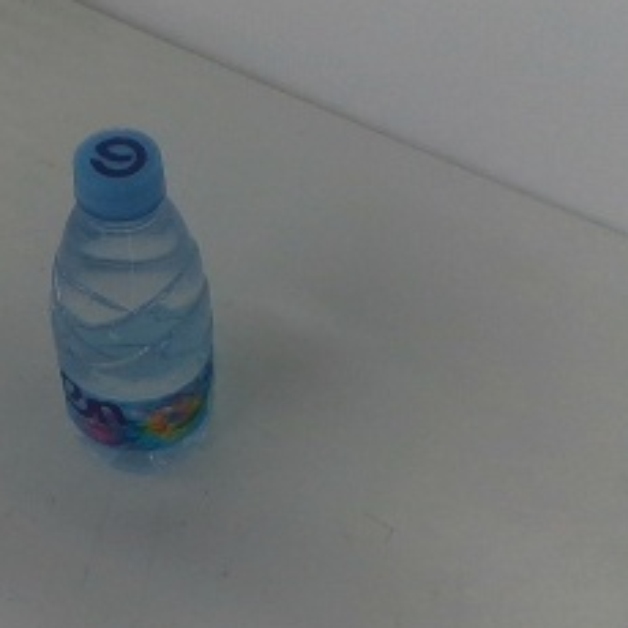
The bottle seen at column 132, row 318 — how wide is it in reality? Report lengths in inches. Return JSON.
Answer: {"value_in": 2.3}
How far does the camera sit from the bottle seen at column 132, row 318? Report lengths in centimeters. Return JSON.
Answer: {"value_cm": 45.6}
